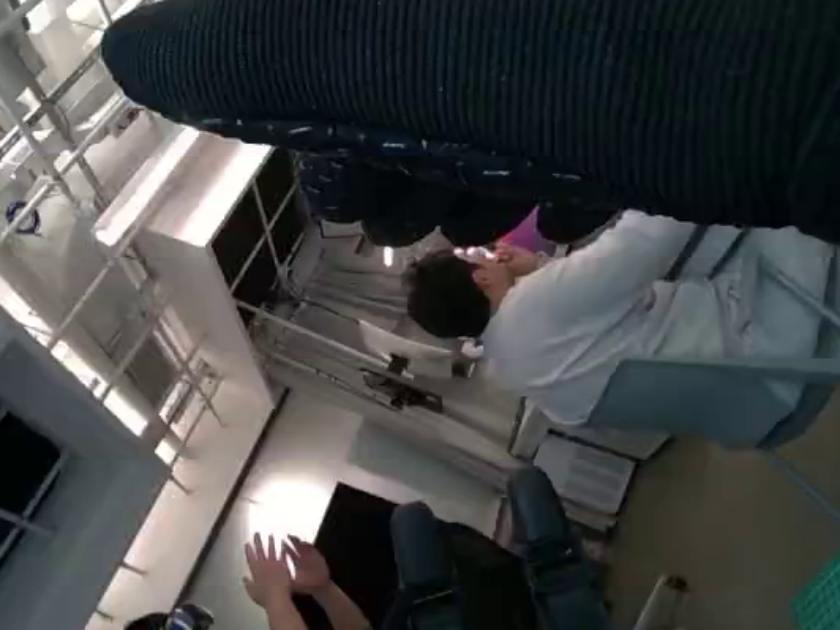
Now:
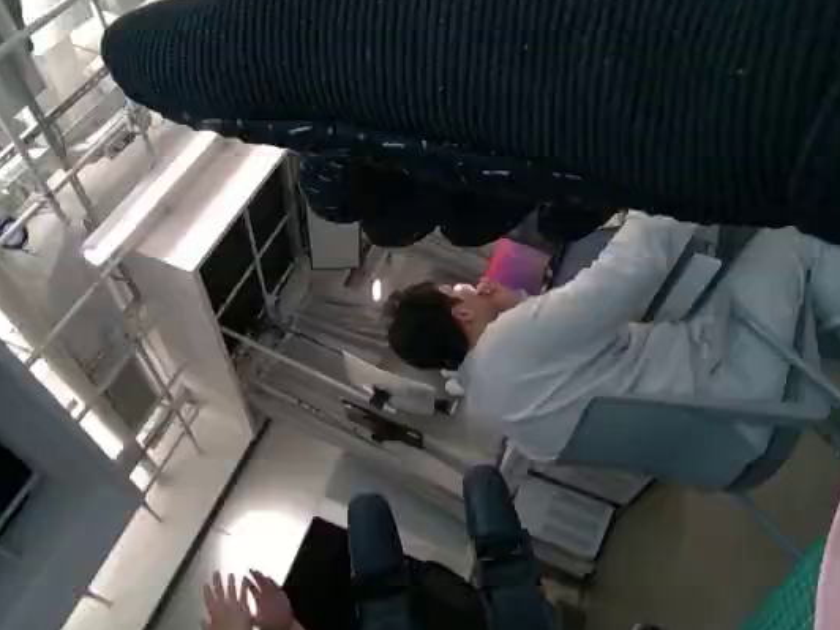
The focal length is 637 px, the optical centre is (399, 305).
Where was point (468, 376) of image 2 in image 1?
[490, 341]
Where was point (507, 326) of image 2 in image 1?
[530, 289]
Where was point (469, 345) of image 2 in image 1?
[491, 309]
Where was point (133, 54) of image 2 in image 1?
on the gripper
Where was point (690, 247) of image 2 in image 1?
hidden
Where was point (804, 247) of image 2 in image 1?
hidden
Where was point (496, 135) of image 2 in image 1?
on the gripper
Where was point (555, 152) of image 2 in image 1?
on the gripper
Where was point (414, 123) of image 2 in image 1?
on the gripper
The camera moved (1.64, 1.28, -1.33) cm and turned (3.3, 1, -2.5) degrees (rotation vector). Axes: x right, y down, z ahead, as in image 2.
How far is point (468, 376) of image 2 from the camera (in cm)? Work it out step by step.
Match in image 1: (490, 341)
Lens distortion: small
Without the rotation = (490, 341) rotated by (-3.3, -1, 2.5) degrees = (477, 382)
Parallax in x = 477 − 468 = 9 px, too small to triangulate
Depth ≈ 115.3 cm
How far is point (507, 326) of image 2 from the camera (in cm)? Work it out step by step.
Match in image 1: (530, 289)
Lens distortion: small
Without the rotation = (530, 289) rotated by (-3.3, -1, 2.5) degrees = (518, 331)
Parallax in x = 518 − 507 = 11 px
Pixels from centre = 518 − 399 = 119 px
Depth = (focal length × move right − pixels from centre × move ahead) ÷ parallax = (637 × 1.64 − 119 × (-1.33)) ÷ 11 = (1044.68 − (-158.27)) ÷ 11 = 1202.95 ÷ 11 = 109.4 cm
